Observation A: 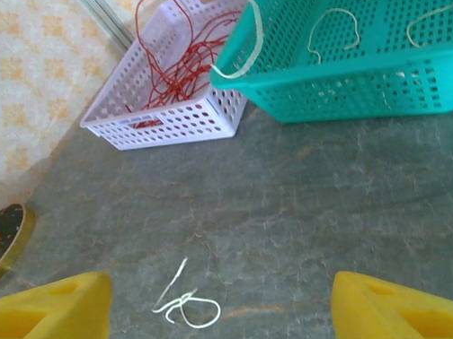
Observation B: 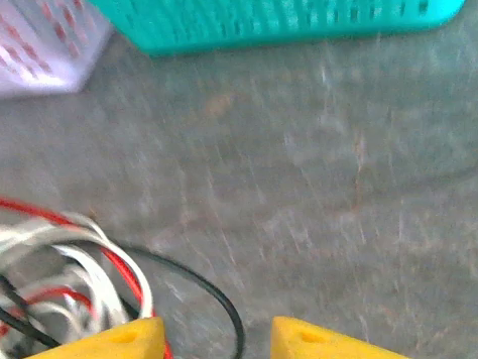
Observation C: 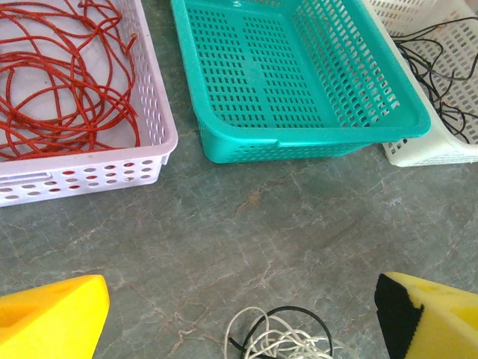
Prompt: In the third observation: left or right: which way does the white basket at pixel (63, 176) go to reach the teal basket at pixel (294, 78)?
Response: right

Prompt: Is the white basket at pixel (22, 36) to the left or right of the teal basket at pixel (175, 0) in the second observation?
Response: left

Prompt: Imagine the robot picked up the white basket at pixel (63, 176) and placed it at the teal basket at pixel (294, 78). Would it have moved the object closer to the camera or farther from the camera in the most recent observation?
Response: farther

